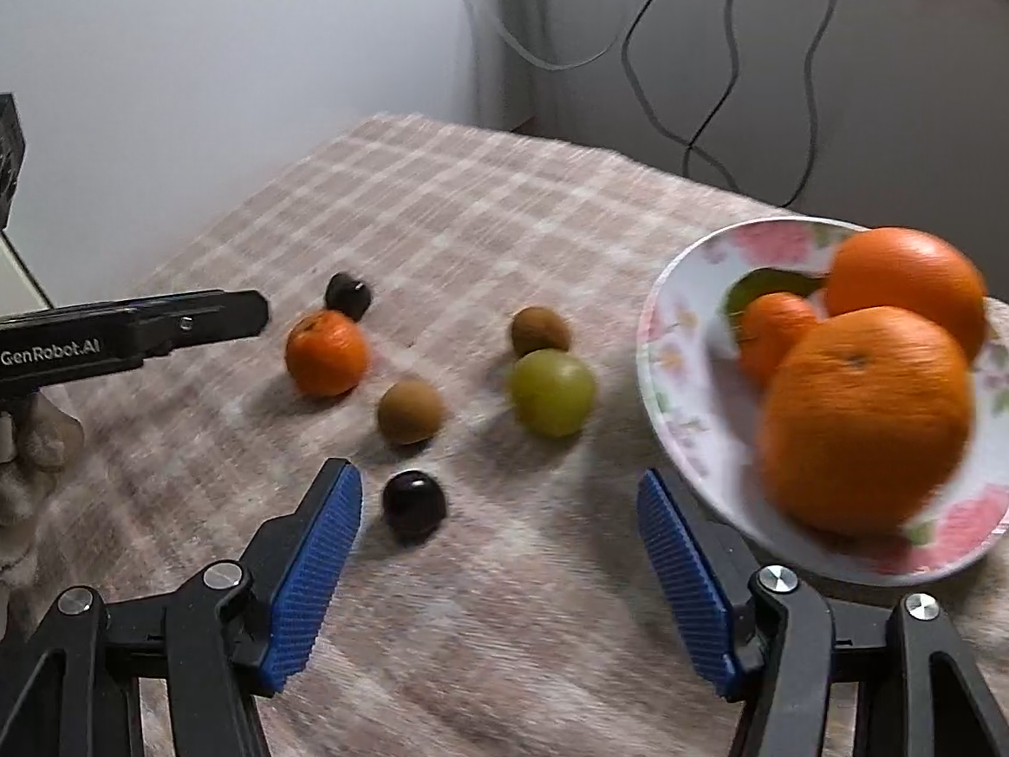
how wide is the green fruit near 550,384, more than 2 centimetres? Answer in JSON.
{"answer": true}
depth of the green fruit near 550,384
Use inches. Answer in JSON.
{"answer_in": 7.7}
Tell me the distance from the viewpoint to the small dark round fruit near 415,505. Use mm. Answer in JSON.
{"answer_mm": 174}
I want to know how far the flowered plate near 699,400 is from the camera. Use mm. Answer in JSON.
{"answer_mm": 185}
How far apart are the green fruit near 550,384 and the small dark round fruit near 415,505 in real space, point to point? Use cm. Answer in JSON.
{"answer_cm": 6.5}
